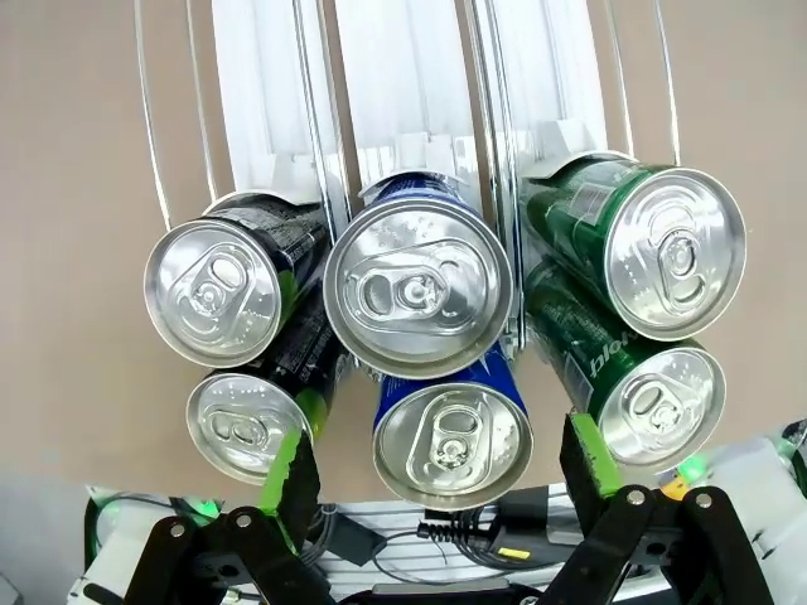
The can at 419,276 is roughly 5 centimeters across.
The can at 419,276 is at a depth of 12 centimeters.
